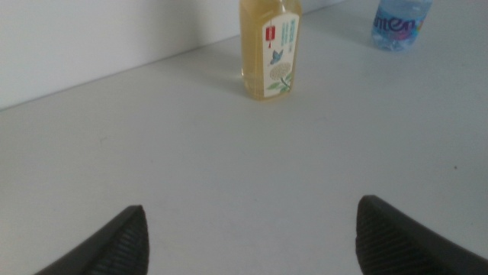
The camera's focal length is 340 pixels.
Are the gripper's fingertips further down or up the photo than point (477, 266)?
The gripper's fingertips are further up in the photo.
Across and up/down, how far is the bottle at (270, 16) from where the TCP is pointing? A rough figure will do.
The move is 23 mm to the right and 56 mm up.
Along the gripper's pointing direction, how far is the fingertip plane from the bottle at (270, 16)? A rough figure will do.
263 mm along the approach axis.
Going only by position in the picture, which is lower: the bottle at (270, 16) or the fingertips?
In the picture, the fingertips appear lower than the bottle at (270, 16).
